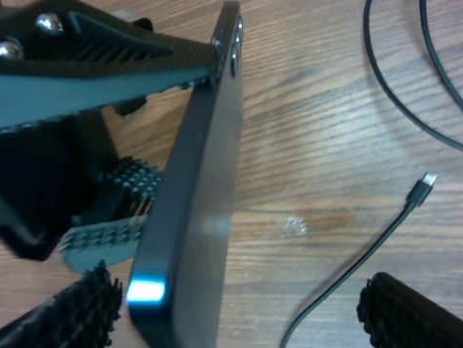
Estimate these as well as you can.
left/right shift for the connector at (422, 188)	Right by 14.2 cm.
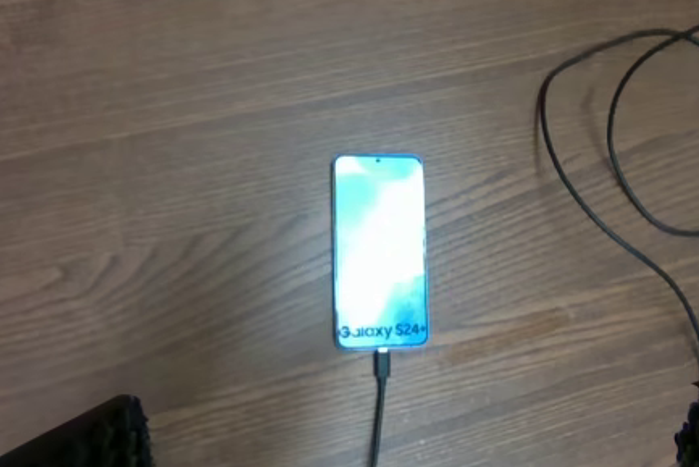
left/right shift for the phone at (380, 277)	Left by 1.8 cm.
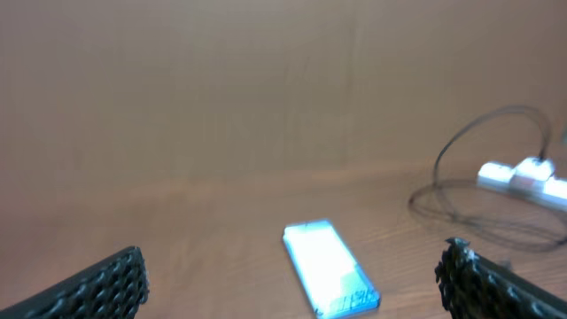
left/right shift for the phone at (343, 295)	Right by 6.6 cm.
